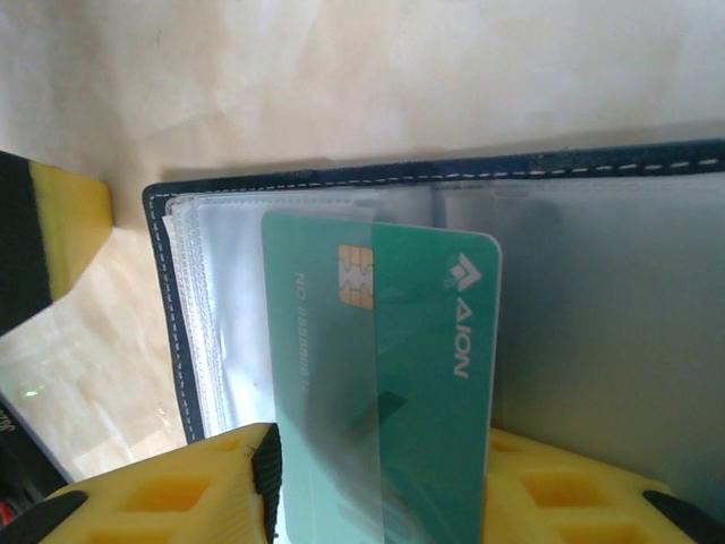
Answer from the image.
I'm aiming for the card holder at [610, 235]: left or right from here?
right

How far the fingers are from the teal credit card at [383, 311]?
1.4 inches

